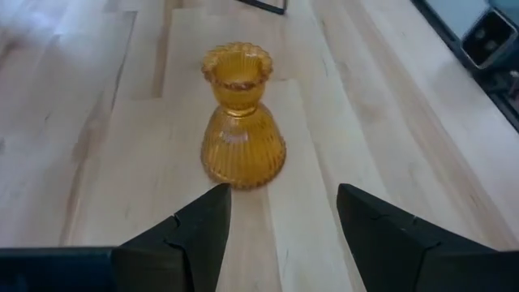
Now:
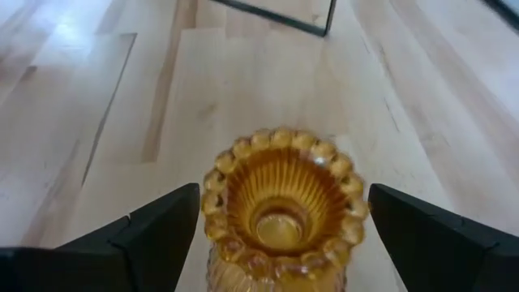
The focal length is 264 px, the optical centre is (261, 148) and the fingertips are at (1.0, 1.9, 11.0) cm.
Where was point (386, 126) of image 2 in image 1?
[321, 74]
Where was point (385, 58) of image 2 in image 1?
[325, 28]
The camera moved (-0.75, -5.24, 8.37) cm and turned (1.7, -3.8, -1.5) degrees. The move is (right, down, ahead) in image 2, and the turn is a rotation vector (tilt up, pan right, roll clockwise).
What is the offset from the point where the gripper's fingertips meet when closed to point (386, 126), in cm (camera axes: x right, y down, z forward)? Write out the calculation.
In image 1: (321, 74)
Lens distortion: small
Corrected for the turn = (321, 74) rotated by (-1.7, 3.8, 1.5) degrees = (341, 83)
Shift in x = 341 - 386 = -45 px
Pixels from centre = 341 - 261 = 80 px
Depth = (focal length * move right - pixels from centre * move ahead) / shift = (264 * (-0.75) - 80 * 8.37) / (-45) = (-198 - 669.6) / (-45) = -867.6 / (-45) = 19.3 cm
Right of the camera = (x - centre x) * depth / focal length = (386 - 261) * 19.3 / 264 = 9.1 cm
Down from the camera = (y - centre y) * depth / focal length = (126 - 148) * 19.3 / 264 = -1.6 cm
From the fingertips = (right, down, depth) - fingertips = (9.1, -1.6, 19.3) - (1.0, 1.9, 11.0) = (8.1, -3.5, 8.3) cm
Would closing now pinch that exact spot? no
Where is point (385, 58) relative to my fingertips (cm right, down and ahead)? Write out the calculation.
In image 1: (325, 28)
Lens distortion: small
Corrected for the turn = (325, 28) rotated by (-1.7, 3.8, 1.5) degrees = (346, 37)
Shift in x = 346 - 385 = -39 px
Pixels from centre = 346 - 261 = 85 px
Depth = (focal length * move right - pixels from centre * move ahead) / shift = (264 * (-0.75) - 85 * 8.37) / (-39) = (-198 - 711.45) / (-39) = -909.45 / (-39) = 23.3 cm
Right of the camera: about 11.1 cm
Down from the camera: about -8.0 cm
From the fingertips = (right, down, depth) - fingertips = (11.1, -8.0, 23.3) - (1.0, 1.9, 11.0) = (10.1, -9.9, 12.3) cm
Would closing now pinch that exact spot? no
